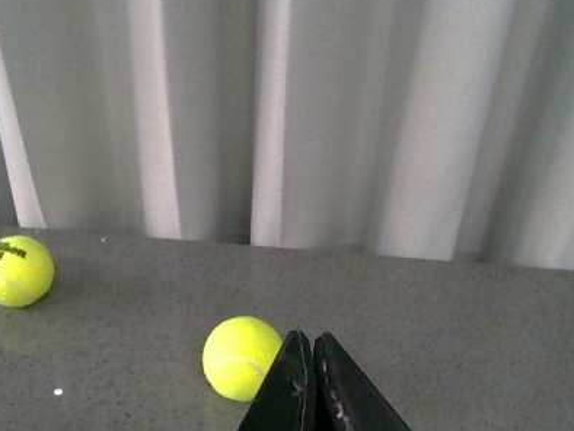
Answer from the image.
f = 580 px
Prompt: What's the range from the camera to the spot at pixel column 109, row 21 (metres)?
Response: About 0.570 metres

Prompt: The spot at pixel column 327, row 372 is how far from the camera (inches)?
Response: About 3.4 inches

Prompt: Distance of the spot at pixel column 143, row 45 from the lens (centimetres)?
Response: About 55.8 centimetres

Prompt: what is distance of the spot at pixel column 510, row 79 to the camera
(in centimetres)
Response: About 59.7 centimetres

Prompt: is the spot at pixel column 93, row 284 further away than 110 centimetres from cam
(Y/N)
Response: N

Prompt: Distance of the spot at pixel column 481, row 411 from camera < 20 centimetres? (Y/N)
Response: N

